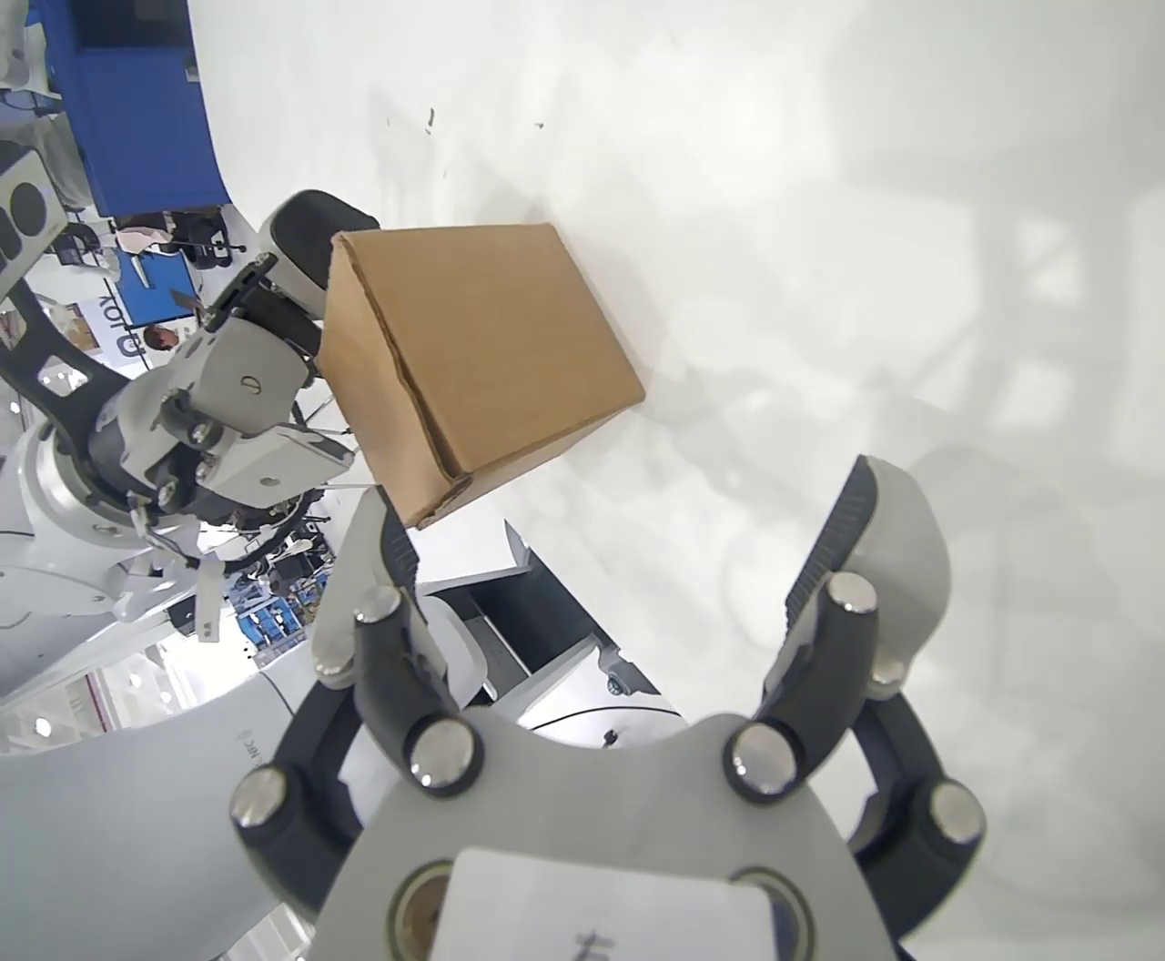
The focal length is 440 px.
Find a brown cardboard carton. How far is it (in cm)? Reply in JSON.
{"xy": [471, 355], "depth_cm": 13.2}
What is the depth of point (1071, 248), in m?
0.084
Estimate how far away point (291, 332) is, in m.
0.195
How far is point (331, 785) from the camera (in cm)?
7.0
